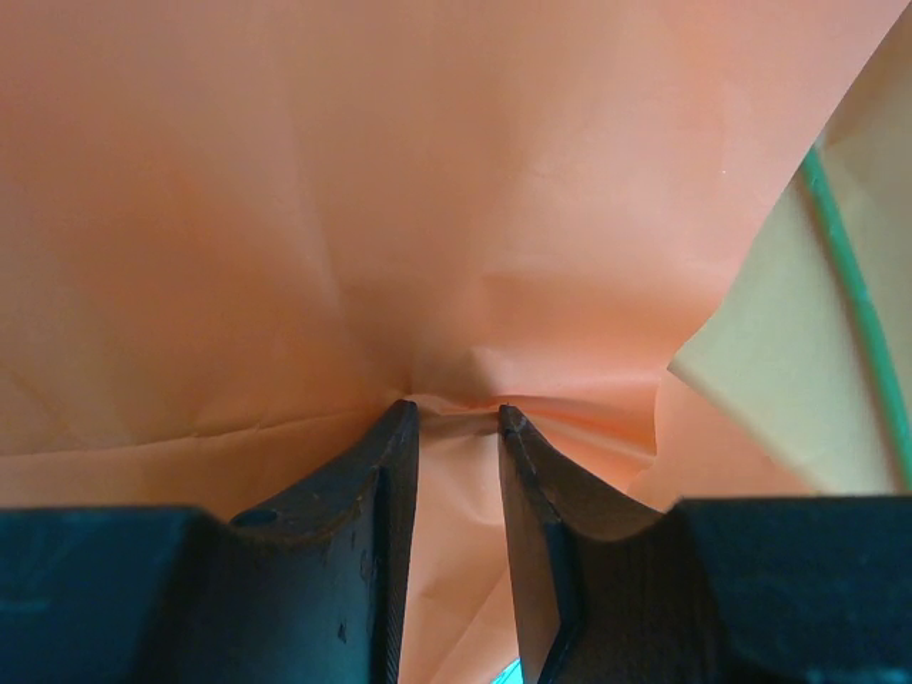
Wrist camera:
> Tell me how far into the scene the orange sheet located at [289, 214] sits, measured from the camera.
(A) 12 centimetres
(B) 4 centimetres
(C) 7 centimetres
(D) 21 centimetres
A
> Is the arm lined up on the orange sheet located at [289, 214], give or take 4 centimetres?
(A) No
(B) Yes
A
